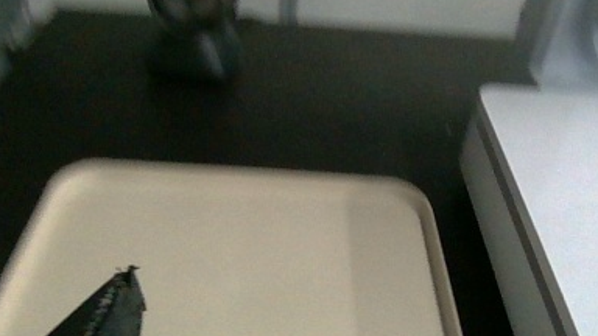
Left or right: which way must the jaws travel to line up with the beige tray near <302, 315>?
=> left
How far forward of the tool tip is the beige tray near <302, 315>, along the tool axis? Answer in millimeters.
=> 230mm
